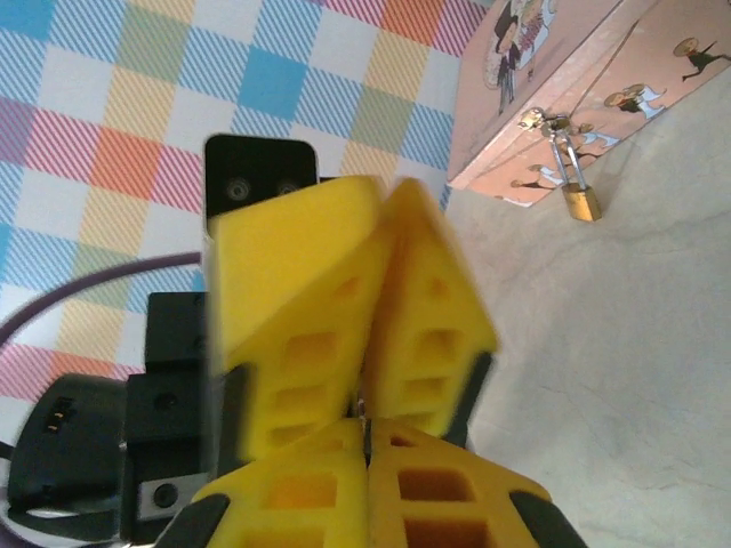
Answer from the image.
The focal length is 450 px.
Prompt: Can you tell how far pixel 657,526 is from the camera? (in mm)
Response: 236 mm

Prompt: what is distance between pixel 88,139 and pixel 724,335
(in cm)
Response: 75.2 cm

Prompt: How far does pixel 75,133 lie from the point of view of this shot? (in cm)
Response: 64.3 cm

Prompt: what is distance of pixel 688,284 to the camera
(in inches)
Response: 10.0 in

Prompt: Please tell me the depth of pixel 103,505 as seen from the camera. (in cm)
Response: 17.0 cm

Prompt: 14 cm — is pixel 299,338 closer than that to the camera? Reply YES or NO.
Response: YES

